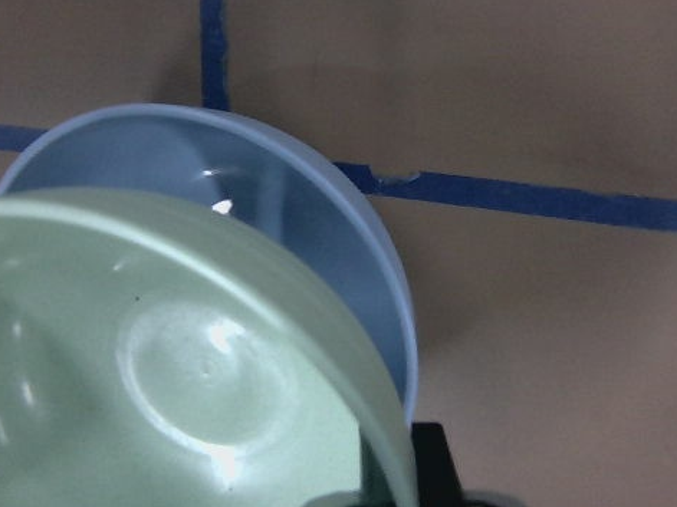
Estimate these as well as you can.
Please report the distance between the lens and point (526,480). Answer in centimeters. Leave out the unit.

24.2

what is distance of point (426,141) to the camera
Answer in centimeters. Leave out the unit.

20.9

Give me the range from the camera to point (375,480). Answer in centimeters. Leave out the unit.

13.2

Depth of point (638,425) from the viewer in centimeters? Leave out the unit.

22.2

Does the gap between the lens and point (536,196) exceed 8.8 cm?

Yep.

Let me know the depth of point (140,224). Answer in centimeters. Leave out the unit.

13.4

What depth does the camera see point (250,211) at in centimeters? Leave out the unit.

23.0

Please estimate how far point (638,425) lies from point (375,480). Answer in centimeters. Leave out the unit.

13.0

